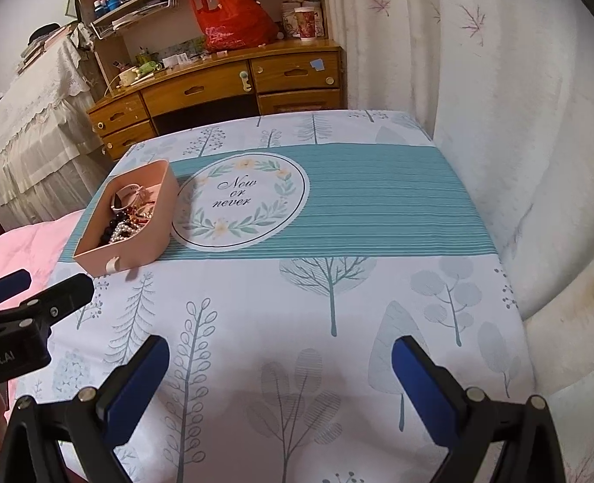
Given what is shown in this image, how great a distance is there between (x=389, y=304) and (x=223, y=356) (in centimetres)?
16.1

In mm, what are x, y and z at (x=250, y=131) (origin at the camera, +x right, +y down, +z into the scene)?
(-88, -214, 479)

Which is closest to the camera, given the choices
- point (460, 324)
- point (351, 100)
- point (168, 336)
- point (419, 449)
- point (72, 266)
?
point (419, 449)

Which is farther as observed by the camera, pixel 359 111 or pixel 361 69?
pixel 361 69

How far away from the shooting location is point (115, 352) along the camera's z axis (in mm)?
220

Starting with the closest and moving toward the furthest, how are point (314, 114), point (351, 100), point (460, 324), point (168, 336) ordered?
point (460, 324) < point (168, 336) < point (314, 114) < point (351, 100)

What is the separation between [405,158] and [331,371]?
13.05 inches

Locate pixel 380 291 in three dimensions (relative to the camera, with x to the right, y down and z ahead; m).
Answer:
(0.081, 0.048, 0.244)

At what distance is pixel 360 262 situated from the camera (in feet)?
0.877

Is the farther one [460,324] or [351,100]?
[351,100]

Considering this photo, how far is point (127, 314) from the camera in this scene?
250 mm

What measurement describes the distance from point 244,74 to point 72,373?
1.052 meters

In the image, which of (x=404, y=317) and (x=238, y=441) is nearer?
(x=238, y=441)

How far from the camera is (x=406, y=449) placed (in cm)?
14.9

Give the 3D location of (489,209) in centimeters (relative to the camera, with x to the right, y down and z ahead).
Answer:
(26.5, -4.9, 29.5)

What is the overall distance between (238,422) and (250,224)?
0.219m

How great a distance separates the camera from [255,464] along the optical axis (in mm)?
153

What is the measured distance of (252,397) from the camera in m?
0.191

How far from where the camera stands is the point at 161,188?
1.035 ft

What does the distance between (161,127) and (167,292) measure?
1.084 meters

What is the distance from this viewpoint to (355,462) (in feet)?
0.488

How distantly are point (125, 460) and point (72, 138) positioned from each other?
4.674 feet

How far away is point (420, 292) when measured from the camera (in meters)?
0.238
